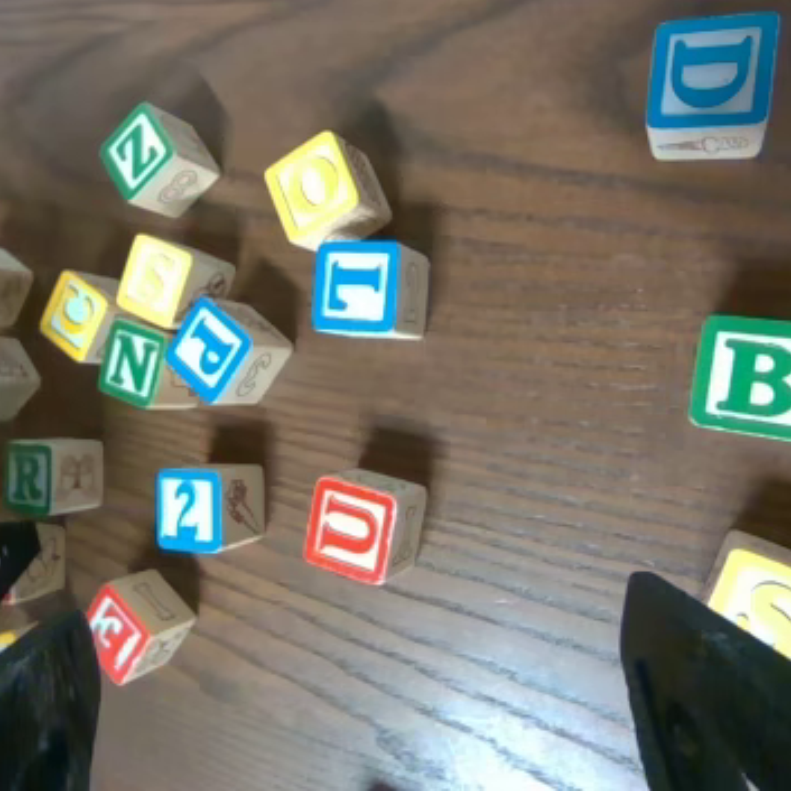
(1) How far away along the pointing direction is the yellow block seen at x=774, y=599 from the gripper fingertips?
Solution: 0.07 m
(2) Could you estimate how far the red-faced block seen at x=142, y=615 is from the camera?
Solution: 0.28 m
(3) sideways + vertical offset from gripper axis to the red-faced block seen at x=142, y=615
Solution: left: 0.08 m, then down: 0.13 m
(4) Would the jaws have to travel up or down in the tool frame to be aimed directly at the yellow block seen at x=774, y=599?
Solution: down
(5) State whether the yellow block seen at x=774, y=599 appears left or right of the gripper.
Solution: right
